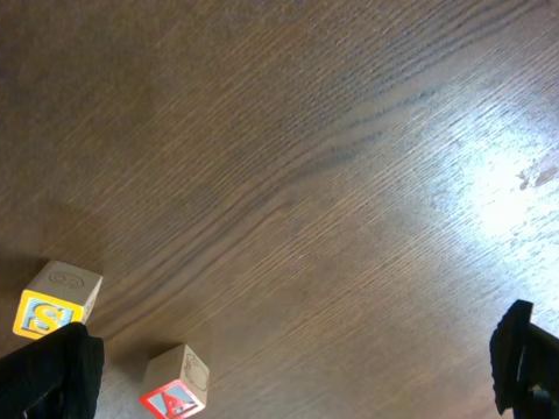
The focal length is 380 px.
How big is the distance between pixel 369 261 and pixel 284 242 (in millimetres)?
56

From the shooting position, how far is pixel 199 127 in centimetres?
19.6

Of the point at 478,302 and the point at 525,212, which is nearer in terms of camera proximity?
the point at 525,212

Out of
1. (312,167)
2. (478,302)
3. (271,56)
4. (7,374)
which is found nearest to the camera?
(7,374)

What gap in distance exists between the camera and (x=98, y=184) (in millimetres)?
202

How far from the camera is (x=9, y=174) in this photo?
19.5cm

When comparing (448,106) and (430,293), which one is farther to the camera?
(430,293)

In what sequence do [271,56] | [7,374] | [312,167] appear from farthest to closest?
[312,167], [271,56], [7,374]

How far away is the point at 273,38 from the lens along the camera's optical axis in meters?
0.18

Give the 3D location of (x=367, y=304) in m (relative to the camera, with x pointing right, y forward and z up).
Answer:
(0.058, 0.251, -0.063)

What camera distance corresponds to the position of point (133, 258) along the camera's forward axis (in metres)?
0.22

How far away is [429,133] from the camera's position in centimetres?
21.0

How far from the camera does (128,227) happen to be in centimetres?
21.3

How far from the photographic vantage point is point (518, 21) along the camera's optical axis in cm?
19.3

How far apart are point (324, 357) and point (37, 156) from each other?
0.22m

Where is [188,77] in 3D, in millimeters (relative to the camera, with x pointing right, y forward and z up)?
(-45, 186, 65)

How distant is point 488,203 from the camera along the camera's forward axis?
23.1 centimetres

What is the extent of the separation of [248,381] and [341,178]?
159 millimetres

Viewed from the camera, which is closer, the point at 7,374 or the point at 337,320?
the point at 7,374

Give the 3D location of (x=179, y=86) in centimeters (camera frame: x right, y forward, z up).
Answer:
(-5.0, 18.7, 6.1)

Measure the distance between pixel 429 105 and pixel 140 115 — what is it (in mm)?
152

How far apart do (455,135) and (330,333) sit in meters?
0.15

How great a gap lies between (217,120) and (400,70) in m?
0.10
